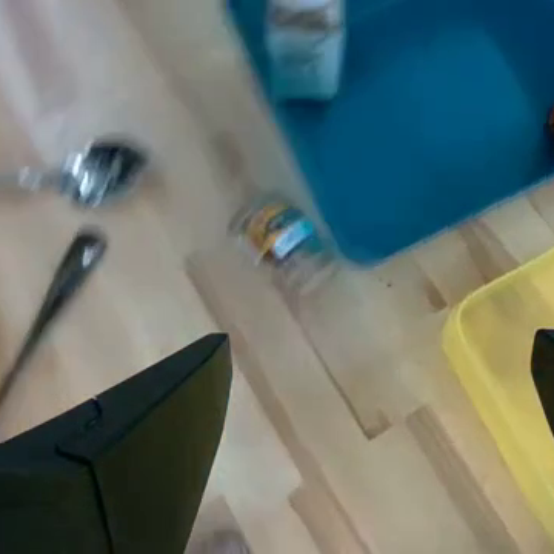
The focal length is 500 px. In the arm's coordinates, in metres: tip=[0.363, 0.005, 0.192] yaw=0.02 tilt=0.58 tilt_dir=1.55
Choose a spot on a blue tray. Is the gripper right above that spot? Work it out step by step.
Blue tray: at (427, 143)
Going straight down, the gripper lands at: (356, 379)
Offset right in the picture ≈ 0.048 m
Offset up in the picture ≈ 0.158 m
Picture right, in the arm's axes = (cos(yaw), sin(yaw)) = (cos(0.02), sin(0.02)) = (1.000, 0.020)
Picture up, in the arm's axes = (-sin(yaw), cos(yaw)) = (-0.020, 1.000)
Move = offset right × picture right + offset up × picture up = 0.048 × (1.000, 0.020) + 0.158 × (-0.020, 1.000) = (0.045, 0.159) m
Target = tip + move = (0.363, 0.005) + (0.045, 0.159) = (0.408, 0.164) m
Distance to move = √(0.045² + 0.159²) = 0.165 m
Lined up (within 0.02 m)? 0.165 ≥ 0.02, so no
